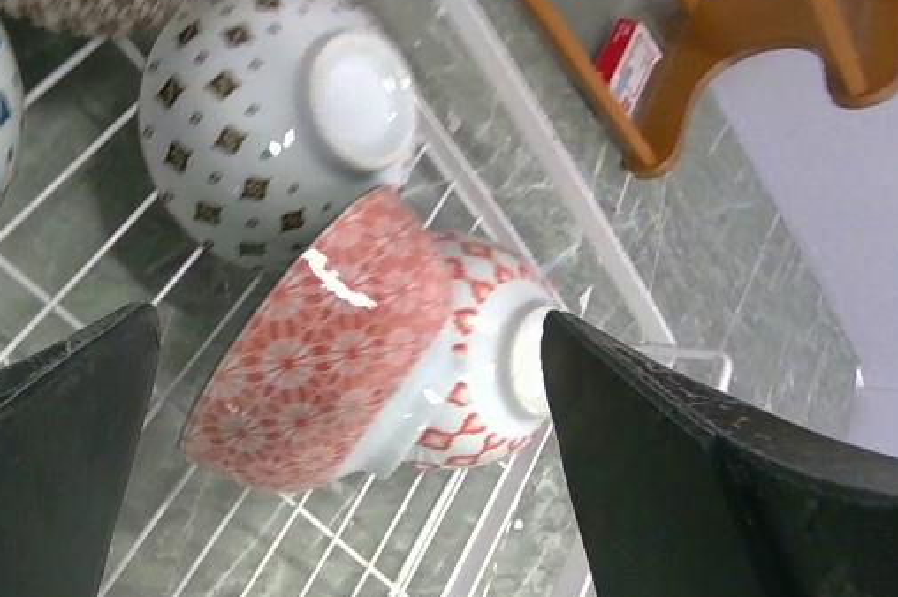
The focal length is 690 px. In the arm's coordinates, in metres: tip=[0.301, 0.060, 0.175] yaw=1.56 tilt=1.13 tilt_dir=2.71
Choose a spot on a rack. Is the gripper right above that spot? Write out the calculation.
Rack: pixel (271, 527)
Spot straight below the gripper: (243, 315)
Gap right in the picture ~ 0.088 m
Gap up in the picture ~ -0.103 m
Picture right, in the arm's axes = (cos(yaw), sin(yaw)) = (cos(1.56), sin(1.56)) = (0.011, 1.000)
Picture up, in the arm's axes = (-sin(yaw), cos(yaw)) = (-1.000, 0.011)
Move = gap right * picture right + gap up * picture up = 0.088 * (0.011, 1.000) + (-0.103) * (-1.000, 0.011) = (0.104, 0.087) m
New position = tip + move = (0.301, 0.060) + (0.104, 0.087) = (0.405, 0.147) m
Distance to move = sqrt(0.104**2 + 0.087**2) = 0.136 m
Lined up (within 0.02 m)? 0.136 >= 0.02, so no
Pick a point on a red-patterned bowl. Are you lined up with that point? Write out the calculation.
Red-patterned bowl: pixel (338, 338)
Spot straight below the gripper: (243, 315)
Gap right in the picture ~ 0.024 m
Gap up in the picture ~ -0.006 m
Picture right, in the arm's axes = (cos(yaw), sin(yaw)) = (cos(1.56), sin(1.56)) = (0.011, 1.000)
Picture up, in the arm's axes = (-sin(yaw), cos(yaw)) = (-1.000, 0.011)
Move = gap right * picture right + gap up * picture up = 0.024 * (0.011, 1.000) + (-0.006) * (-1.000, 0.011) = (0.006, 0.024) m
New position = tip + move = (0.301, 0.060) + (0.006, 0.024) = (0.307, 0.084) m
Distance to move = sqrt(0.006**2 + 0.024**2) = 0.025 m
Lined up (within 0.02 m)? 0.025 >= 0.02, so no
